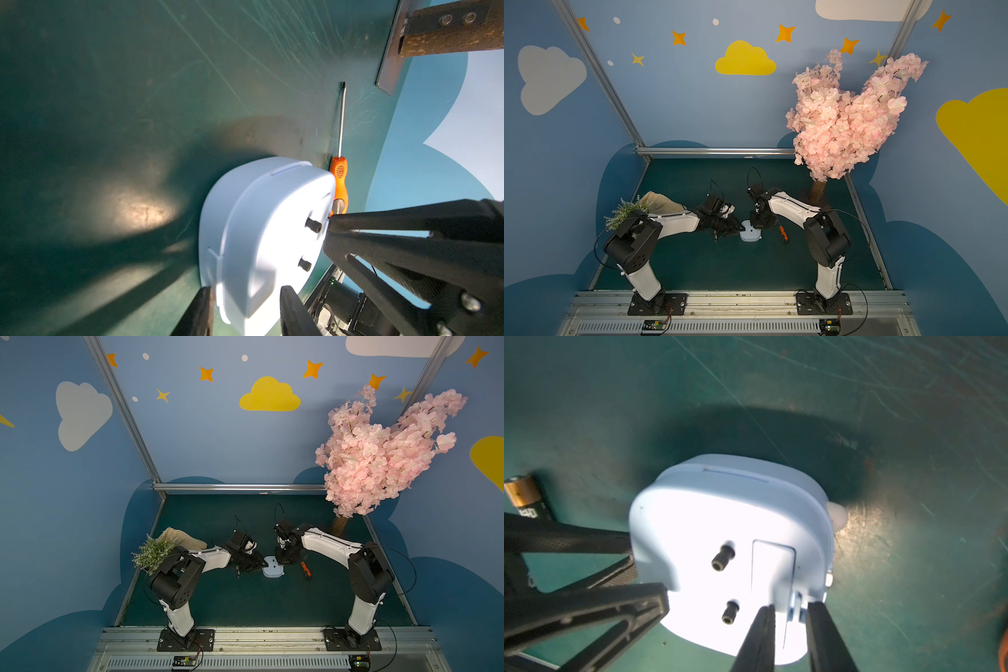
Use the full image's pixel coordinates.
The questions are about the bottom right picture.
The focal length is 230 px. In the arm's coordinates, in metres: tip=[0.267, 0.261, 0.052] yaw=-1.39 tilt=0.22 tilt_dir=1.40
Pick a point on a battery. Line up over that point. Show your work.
Battery: pixel (526, 496)
Spot straight below the gripper: (800, 617)
Error right in the image ≈ -0.187 m
Error up in the image ≈ 0.020 m
Image right, in the arm's axes = (cos(yaw), sin(yaw)) = (cos(-1.39), sin(-1.39)) = (0.180, -0.984)
Image up, in the arm's axes = (-sin(yaw), cos(yaw)) = (0.984, 0.180)
Move = error right · image right + error up · image up = -0.187 · (0.180, -0.984) + 0.020 · (0.984, 0.180) = (-0.014, 0.188) m
Target = tip + move = (0.267, 0.261) + (-0.014, 0.188) = (0.253, 0.449) m
Length of the move = √((-0.014)² + 0.188²) = 0.189 m
Lined up before the move (within 0.02 m)? 0.189 ≥ 0.02, so no
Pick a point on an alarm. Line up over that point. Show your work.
Alarm: pixel (728, 524)
Spot straight below the gripper: (800, 617)
Error right in the image ≈ -0.029 m
Error up in the image ≈ 0.037 m
Image right, in the arm's axes = (cos(yaw), sin(yaw)) = (cos(-1.39), sin(-1.39)) = (0.180, -0.984)
Image up, in the arm's axes = (-sin(yaw), cos(yaw)) = (0.984, 0.180)
Move = error right · image right + error up · image up = -0.029 · (0.180, -0.984) + 0.037 · (0.984, 0.180) = (0.031, 0.035) m
Target = tip + move = (0.267, 0.261) + (0.031, 0.035) = (0.298, 0.296) m
Length of the move = √(0.031² + 0.035²) = 0.047 m
Lined up before the move (within 0.02 m)? 0.047 ≥ 0.02, so no
